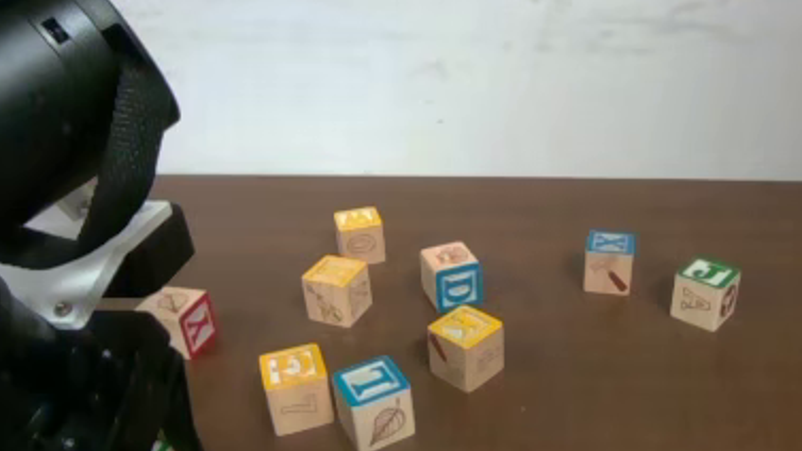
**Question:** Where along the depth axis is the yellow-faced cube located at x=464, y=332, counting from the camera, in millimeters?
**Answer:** 369 mm

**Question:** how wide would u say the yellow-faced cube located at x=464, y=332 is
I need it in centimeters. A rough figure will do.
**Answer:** 4 cm

